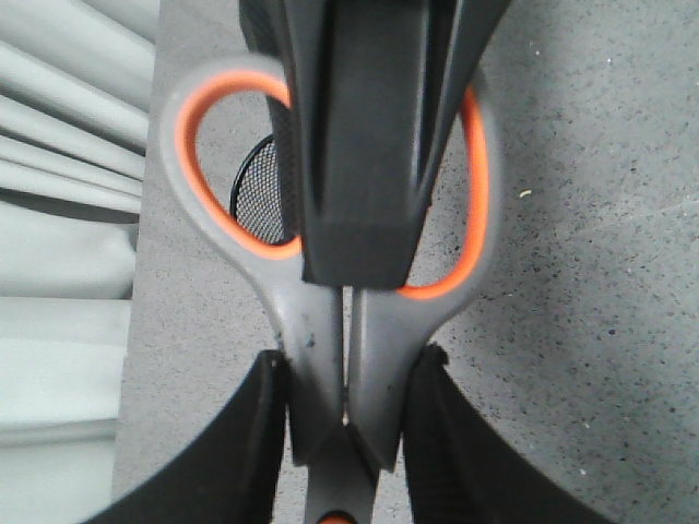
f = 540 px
The point at <553, 56> or the point at <56, 346>: which one is farther away from the camera? -> The point at <56, 346> is further.
Nearer to camera: the point at <372, 290>, or the point at <143, 58>? -> The point at <372, 290> is closest.
What depth would a depth sensor at the camera report for the point at <437, 19>? -> The depth is 4.0 inches.
Say whether the point at <579, 227> is located less than 8 inches from the camera that shot this. -> nope
What's the range from the camera to the point at <217, 399>? -> It's 18.9 inches away.
I want to know how far the point at <553, 56> is from the point at <437, 19>. -> 12.4 inches or so.
